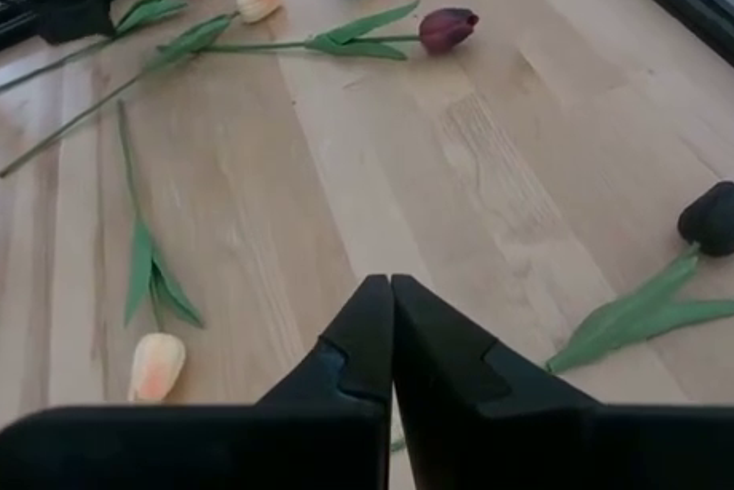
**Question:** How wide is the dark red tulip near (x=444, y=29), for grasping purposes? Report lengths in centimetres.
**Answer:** 4.2 cm

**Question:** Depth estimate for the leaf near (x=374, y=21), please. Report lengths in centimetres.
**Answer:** 44.5 cm

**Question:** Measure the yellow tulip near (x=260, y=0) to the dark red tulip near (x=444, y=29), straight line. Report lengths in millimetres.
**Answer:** 202 mm

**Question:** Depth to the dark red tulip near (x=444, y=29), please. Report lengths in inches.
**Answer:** 16.4 in

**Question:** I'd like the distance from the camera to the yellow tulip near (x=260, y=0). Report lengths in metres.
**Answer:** 0.515 m

